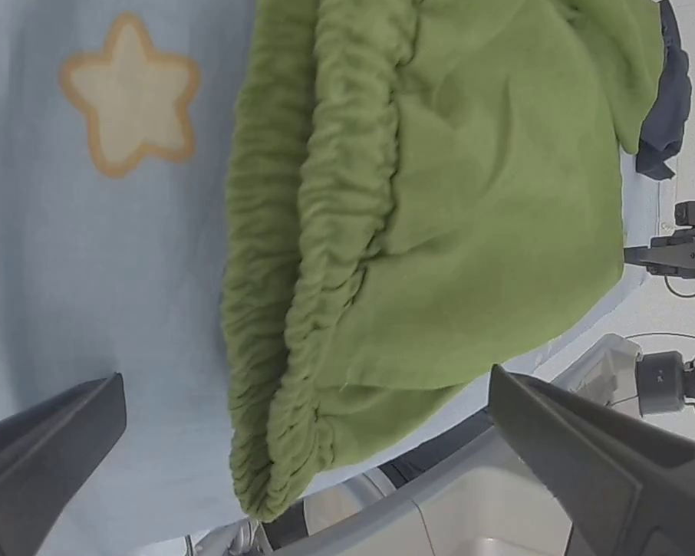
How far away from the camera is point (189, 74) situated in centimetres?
8.4

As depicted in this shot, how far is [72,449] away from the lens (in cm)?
6.8

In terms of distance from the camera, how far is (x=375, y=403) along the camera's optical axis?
130mm

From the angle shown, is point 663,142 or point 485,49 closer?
point 485,49

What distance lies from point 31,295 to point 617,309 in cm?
84.8

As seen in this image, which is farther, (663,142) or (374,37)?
(663,142)

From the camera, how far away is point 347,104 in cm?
7.8

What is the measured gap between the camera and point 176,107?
84mm

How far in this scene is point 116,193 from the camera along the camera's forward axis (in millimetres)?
79

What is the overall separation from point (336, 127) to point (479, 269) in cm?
7.9

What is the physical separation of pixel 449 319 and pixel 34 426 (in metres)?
0.113

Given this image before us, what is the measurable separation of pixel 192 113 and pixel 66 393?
0.235 ft

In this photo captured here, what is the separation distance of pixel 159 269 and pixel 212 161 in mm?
30

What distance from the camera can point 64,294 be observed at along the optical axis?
76 mm

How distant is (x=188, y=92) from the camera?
0.085 m

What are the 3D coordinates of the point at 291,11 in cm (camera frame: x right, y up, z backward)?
(-1.2, 5.9, -7.6)

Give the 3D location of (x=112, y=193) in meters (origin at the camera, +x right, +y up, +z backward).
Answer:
(-0.053, 0.017, -0.079)

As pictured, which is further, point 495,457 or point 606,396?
point 606,396

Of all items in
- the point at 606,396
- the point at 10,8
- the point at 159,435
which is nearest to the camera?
the point at 10,8

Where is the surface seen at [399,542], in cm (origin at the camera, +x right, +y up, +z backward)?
(3.1, -15.2, -21.5)

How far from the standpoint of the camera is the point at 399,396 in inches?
5.24

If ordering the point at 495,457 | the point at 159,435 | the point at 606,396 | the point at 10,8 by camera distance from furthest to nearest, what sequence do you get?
the point at 606,396 > the point at 495,457 > the point at 159,435 > the point at 10,8

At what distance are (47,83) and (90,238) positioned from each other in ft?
0.115
